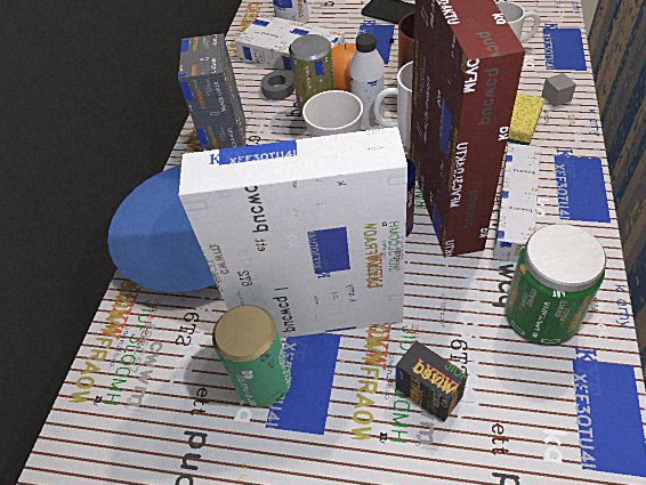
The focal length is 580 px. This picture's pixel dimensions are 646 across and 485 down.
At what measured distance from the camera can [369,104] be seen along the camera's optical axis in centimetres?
91.8

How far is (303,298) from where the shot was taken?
657mm

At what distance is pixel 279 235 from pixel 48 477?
14.85 inches

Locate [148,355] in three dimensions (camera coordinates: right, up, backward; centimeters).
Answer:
(-21.5, -14.0, -72.6)

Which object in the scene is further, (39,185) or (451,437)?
(39,185)

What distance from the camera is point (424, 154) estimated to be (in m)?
0.79

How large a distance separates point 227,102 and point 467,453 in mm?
563

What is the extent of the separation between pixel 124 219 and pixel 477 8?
550 millimetres

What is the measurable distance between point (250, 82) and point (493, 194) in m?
0.54

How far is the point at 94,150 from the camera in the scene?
1079 mm

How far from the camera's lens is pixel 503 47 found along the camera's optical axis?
54.2cm

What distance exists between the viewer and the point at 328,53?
2.899 feet

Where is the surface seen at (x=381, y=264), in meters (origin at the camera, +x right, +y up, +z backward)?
(0.063, -0.023, -0.618)

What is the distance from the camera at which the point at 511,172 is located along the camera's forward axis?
2.634 ft

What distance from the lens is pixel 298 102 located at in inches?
37.69

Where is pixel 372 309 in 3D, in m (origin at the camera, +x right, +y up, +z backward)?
(0.059, -0.080, -0.689)

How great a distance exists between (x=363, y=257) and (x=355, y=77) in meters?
0.39

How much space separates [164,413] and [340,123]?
486mm

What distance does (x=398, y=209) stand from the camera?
0.55 m
